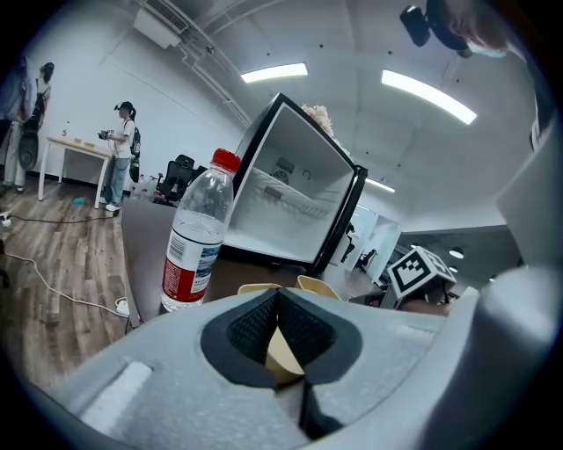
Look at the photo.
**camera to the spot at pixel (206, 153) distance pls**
around 2.742 meters

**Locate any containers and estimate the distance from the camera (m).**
(198, 238), 0.126 meters

